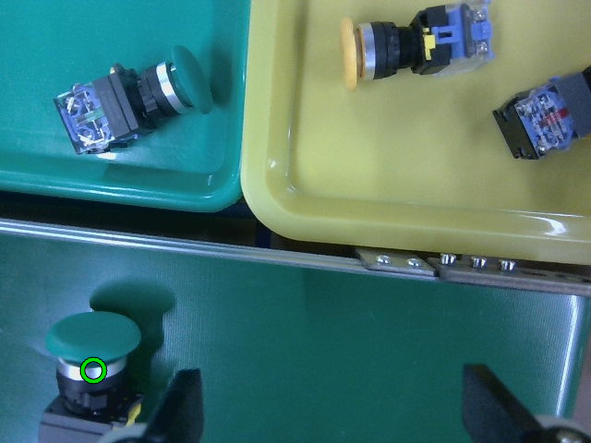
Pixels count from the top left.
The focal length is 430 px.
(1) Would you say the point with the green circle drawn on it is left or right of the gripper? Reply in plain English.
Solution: Left.
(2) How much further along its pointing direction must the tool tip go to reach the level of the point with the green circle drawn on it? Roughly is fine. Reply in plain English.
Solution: About 31 mm.
